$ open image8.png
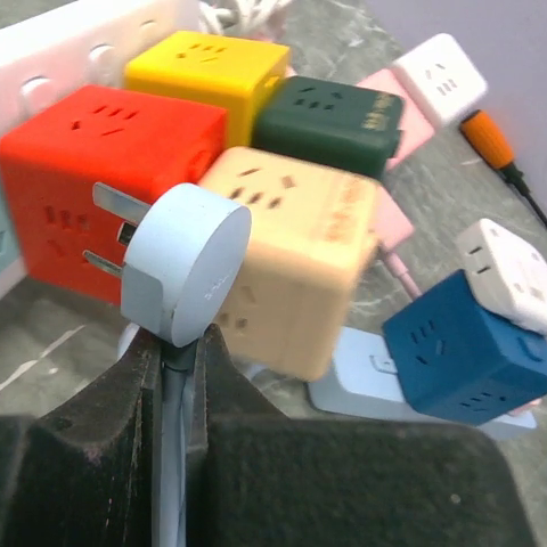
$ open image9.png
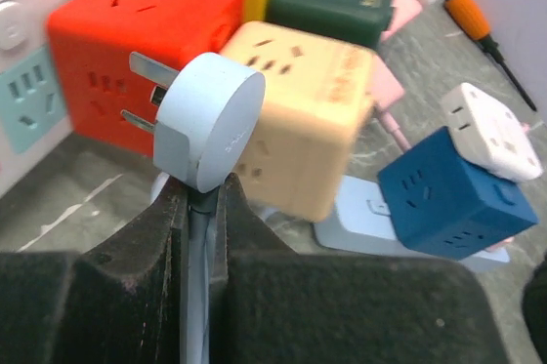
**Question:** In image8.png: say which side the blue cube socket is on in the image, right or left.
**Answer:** right

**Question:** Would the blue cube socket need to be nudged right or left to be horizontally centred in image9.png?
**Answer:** left

